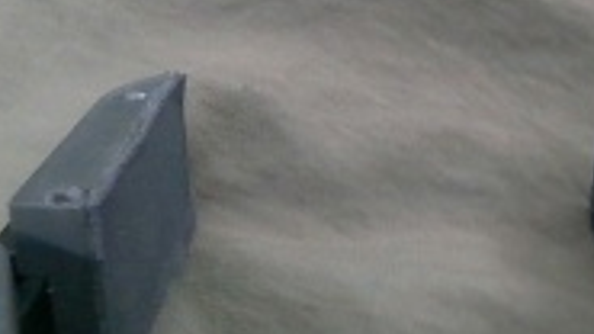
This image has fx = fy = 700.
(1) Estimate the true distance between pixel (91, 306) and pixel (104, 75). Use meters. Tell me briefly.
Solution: The vector from pixel (91, 306) to pixel (104, 75) has a length of 0.070m.
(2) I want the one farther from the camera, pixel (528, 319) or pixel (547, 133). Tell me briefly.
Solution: Between pixel (528, 319) and pixel (547, 133), the object deeper in the scene is pixel (547, 133).
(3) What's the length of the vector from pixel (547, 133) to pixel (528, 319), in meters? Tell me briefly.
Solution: distance from pixel (547, 133) to pixel (528, 319) is roughly 0.039m
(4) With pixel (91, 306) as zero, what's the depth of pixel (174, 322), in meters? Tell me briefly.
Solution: Measured from the camera, pixel (174, 322) sits behind pixel (91, 306) by 0.033m.
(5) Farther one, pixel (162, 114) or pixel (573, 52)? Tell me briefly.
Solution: Comparing how far pixel (162, 114) and pixel (573, 52) are from the camera, the farther is pixel (573, 52).
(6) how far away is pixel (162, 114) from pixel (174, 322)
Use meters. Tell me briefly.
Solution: Taking depth into account, pixel (174, 322) and pixel (162, 114) are 0.034m apart.
